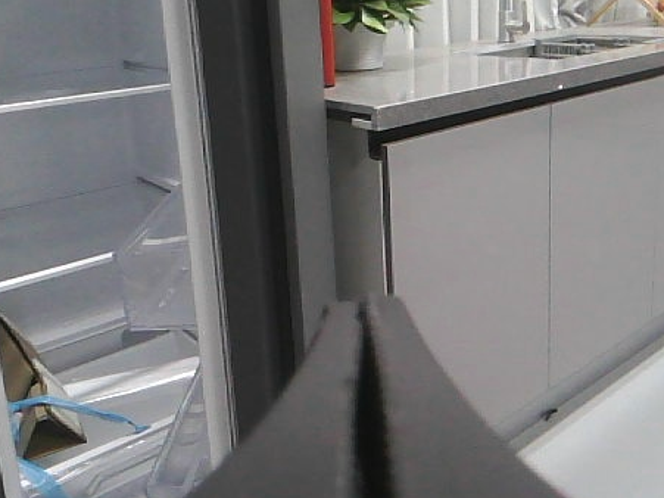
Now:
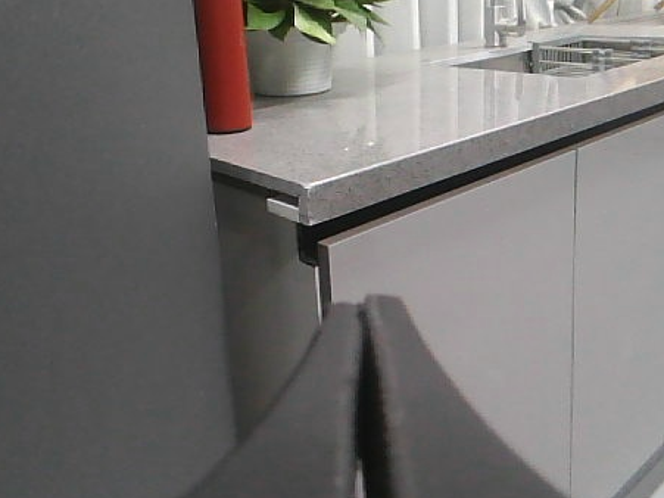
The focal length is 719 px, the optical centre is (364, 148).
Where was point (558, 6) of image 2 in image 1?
[562, 12]
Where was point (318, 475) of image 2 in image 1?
on the gripper
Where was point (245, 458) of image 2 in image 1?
on the gripper
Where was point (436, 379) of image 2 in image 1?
on the gripper
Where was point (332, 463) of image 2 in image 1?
on the gripper
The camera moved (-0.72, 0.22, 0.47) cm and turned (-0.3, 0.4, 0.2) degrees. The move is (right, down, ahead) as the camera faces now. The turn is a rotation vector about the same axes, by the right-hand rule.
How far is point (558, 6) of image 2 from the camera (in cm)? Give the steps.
In image 1: (562, 12)
Lens distortion: small
Without the rotation = (562, 12) rotated by (0.3, -0.4, -0.2) degrees = (556, 8)
Disparity in x = 556 - 558 = -2 px, too small to triangulate
Depth ≈ 228.4 cm
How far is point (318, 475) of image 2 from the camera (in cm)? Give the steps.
In image 1: it moves with the camera, so can't triangulate
Depth ≈ 6.8 cm
